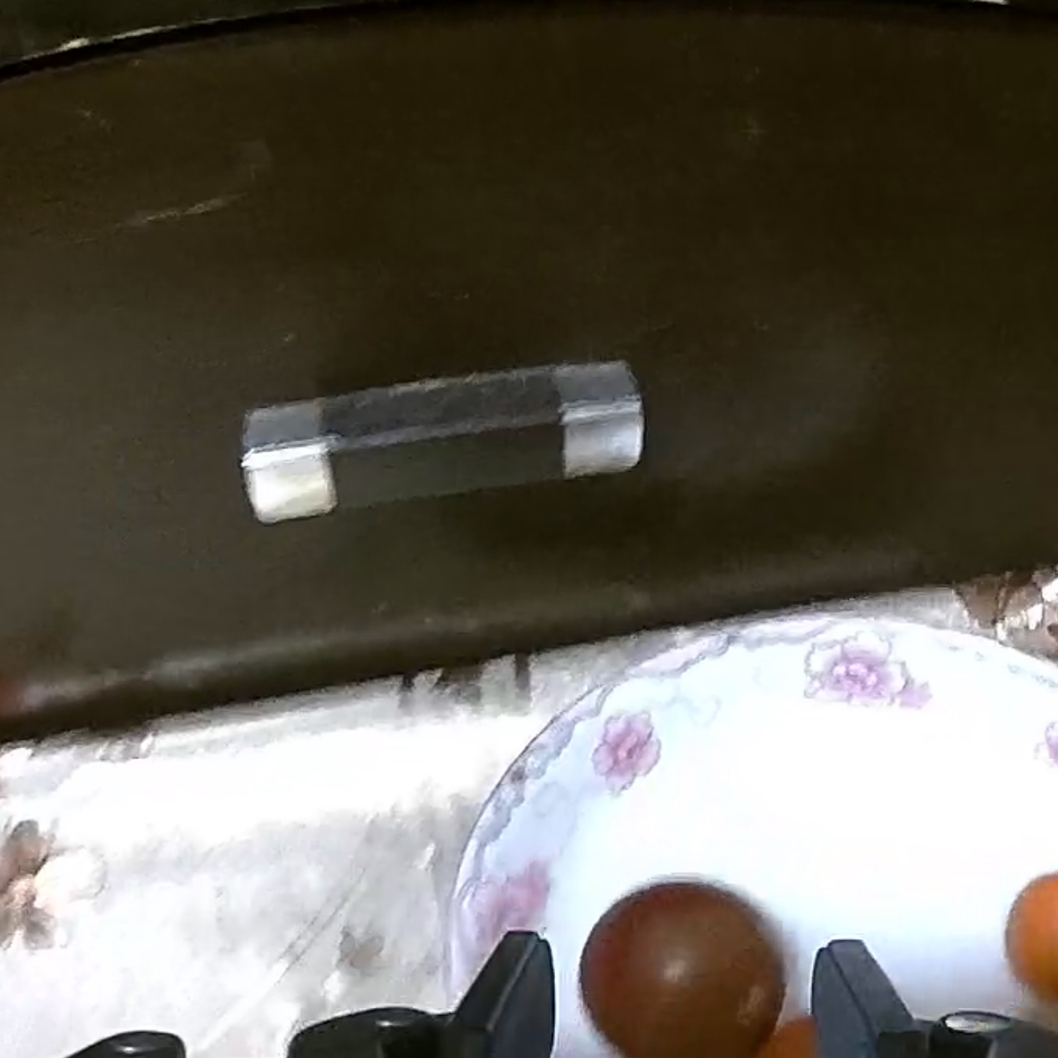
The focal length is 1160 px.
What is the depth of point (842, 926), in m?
0.262
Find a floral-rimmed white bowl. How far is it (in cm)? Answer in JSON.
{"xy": [870, 776], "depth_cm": 28.6}
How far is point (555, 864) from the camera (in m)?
0.258
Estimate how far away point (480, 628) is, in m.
0.305
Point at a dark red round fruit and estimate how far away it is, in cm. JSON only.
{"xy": [678, 965], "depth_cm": 21.4}
